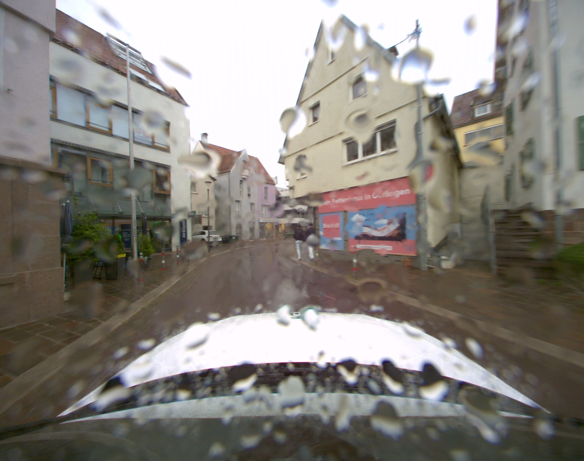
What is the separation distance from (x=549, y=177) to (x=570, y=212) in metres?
0.98

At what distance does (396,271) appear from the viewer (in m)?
7.88

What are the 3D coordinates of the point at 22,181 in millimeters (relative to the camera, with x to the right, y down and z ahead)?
(-4532, -782, 3614)

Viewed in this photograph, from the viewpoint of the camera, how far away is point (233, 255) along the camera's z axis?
13.7m

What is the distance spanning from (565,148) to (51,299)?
1170 cm

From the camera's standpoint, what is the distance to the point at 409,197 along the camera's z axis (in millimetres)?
7885

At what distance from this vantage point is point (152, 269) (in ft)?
28.1

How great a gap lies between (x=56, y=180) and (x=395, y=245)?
9.40 meters

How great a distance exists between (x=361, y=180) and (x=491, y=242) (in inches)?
189

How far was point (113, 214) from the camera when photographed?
12.7 meters

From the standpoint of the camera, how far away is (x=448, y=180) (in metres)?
10.9

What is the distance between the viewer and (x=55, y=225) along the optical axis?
13.0ft

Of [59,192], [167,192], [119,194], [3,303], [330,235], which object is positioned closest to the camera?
[3,303]

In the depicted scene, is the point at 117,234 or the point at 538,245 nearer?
the point at 538,245

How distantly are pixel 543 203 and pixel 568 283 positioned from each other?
2.30 metres

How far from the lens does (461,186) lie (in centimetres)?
1594

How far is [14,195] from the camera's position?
355 centimetres

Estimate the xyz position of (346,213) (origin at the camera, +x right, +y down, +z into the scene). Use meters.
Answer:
(2.32, -0.72, 10.06)

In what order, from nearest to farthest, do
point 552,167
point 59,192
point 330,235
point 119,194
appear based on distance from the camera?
point 59,192 < point 552,167 < point 330,235 < point 119,194

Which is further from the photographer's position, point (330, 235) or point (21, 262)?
point (330, 235)

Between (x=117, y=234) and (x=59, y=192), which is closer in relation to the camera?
(x=59, y=192)

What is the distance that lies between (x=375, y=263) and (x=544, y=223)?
4.70 meters

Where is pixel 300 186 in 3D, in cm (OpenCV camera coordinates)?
(26, -234, 1220)
